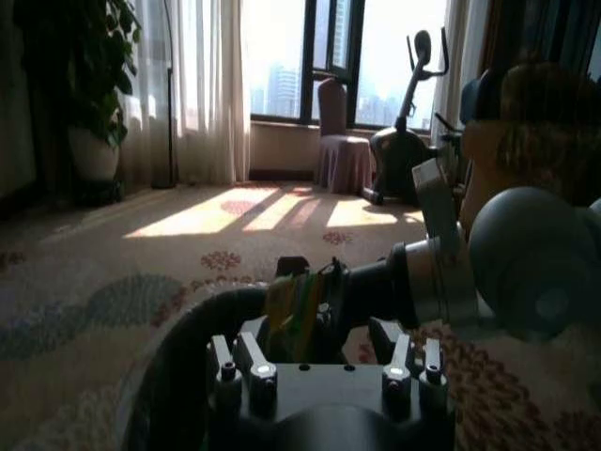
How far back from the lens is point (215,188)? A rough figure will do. It's about 293 cm away.
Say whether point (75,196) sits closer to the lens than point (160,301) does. nope
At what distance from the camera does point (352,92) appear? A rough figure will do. Approximately 374 cm.
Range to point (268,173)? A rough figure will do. I'd say 342 cm.
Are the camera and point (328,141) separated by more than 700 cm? nope
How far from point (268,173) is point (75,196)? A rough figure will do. Estimated: 177 cm.
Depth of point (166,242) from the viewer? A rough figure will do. It's about 177 cm away.
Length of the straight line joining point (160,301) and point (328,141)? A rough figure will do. About 245 cm.
